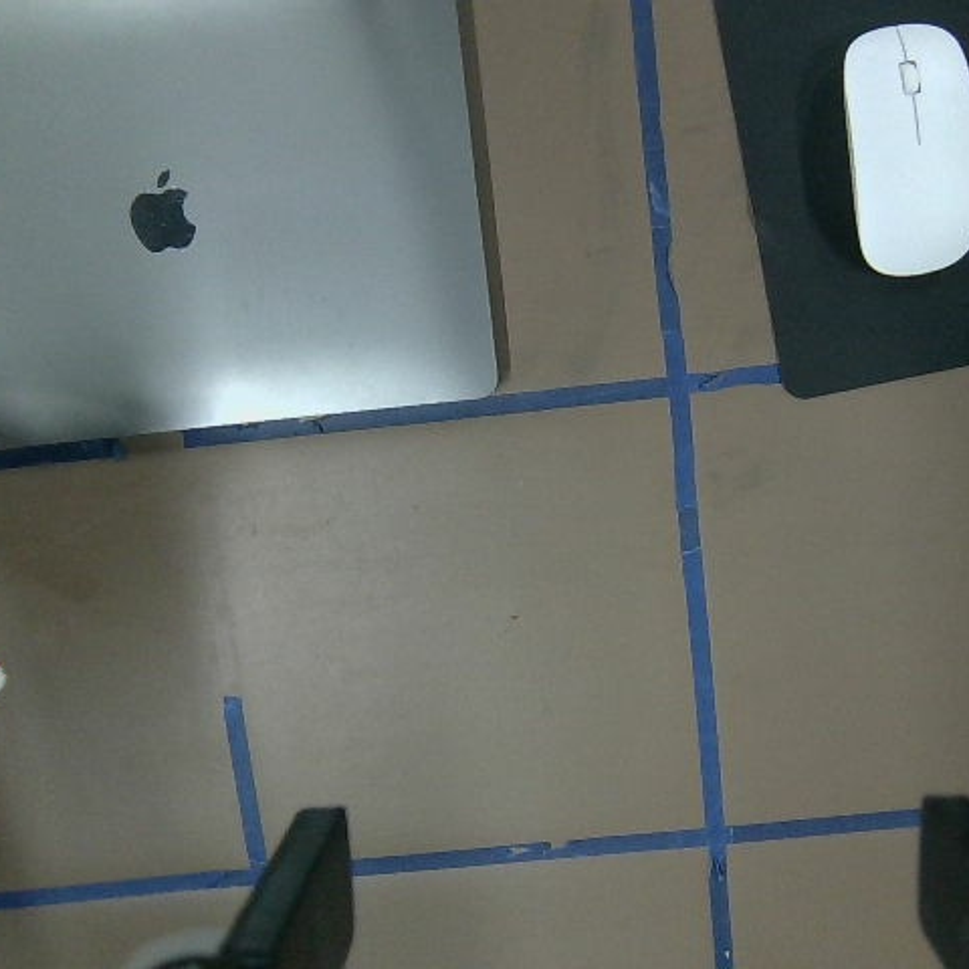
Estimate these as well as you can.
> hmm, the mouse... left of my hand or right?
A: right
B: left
A: right
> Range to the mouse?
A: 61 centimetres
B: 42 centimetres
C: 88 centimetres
B: 42 centimetres
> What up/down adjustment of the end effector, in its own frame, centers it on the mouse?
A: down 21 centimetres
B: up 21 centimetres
B: up 21 centimetres
